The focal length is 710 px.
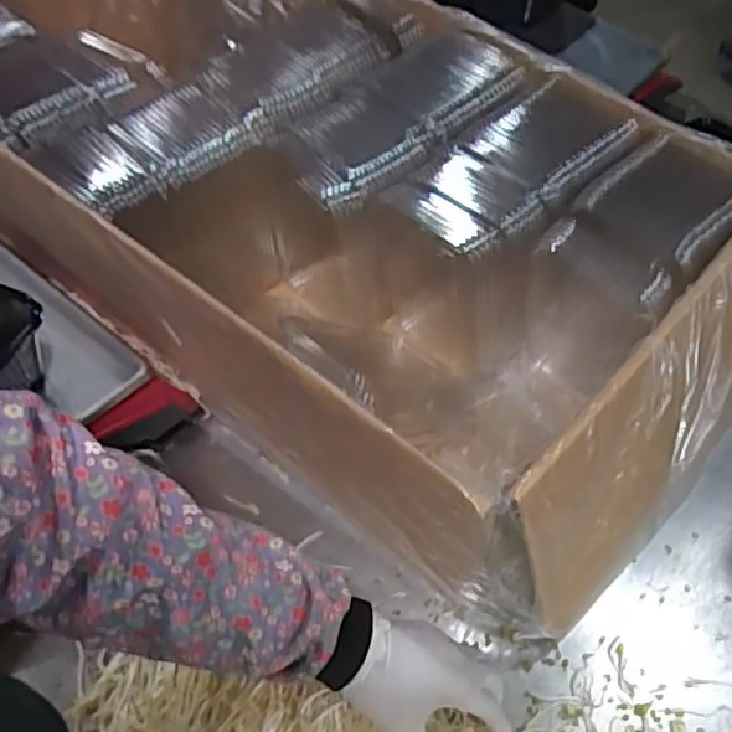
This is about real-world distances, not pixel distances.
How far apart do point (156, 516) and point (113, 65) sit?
0.487m

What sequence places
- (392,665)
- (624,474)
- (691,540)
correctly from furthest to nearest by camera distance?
1. (691,540)
2. (624,474)
3. (392,665)

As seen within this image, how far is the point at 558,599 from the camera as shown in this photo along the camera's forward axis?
489mm

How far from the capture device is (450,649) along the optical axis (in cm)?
47.4

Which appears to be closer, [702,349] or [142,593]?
[142,593]

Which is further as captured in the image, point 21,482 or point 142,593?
point 142,593

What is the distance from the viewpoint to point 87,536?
0.381m

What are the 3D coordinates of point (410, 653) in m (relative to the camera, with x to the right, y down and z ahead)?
(0.030, 0.194, 0.455)

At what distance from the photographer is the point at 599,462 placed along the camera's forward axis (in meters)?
0.467

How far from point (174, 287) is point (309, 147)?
201mm

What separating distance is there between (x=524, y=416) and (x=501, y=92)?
0.307m

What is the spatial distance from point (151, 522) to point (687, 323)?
387 millimetres

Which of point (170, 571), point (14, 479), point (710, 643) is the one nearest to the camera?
point (14, 479)

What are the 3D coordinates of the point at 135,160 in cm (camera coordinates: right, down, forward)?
(-18.4, -16.1, 63.4)

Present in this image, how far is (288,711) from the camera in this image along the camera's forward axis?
1.557 feet

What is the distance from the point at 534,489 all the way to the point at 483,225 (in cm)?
25.3

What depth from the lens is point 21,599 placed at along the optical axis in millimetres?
374

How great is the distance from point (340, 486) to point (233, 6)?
61.0cm

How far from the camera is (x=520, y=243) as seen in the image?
0.588 metres

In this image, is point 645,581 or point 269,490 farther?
point 269,490

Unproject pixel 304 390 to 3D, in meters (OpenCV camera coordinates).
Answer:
(-0.040, 0.019, 0.488)

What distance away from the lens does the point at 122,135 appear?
660 millimetres

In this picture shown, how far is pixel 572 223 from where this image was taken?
1.911 ft
